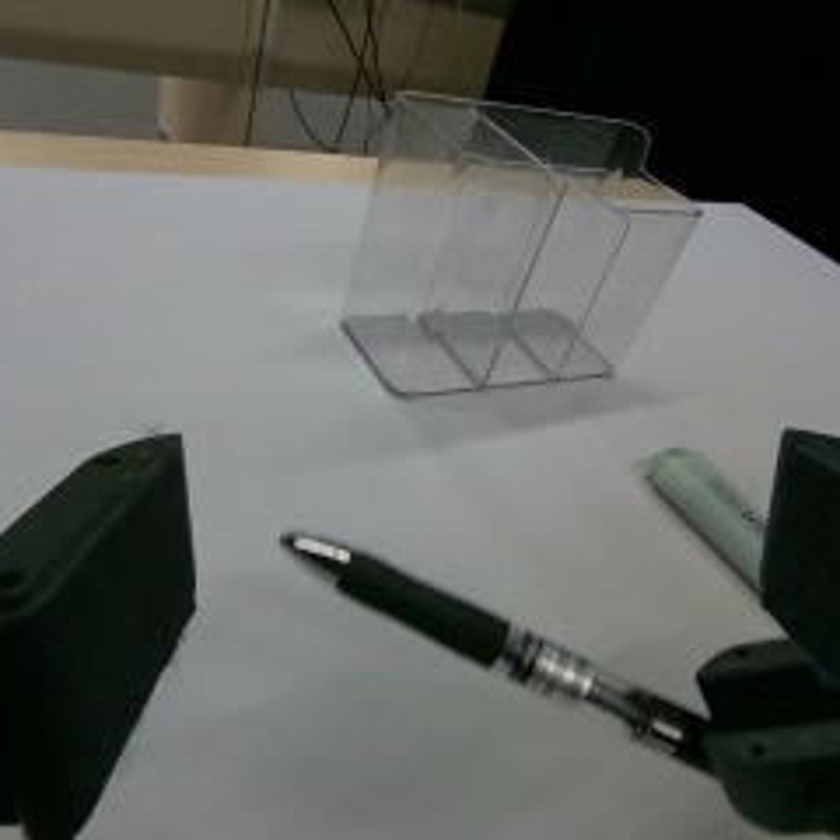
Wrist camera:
From the image, the width of the box at (502, 246) is estimated at 13.2 cm.
Looking at the box at (502, 246) and the pen at (449, 617), what sits nearer the lens is the pen.
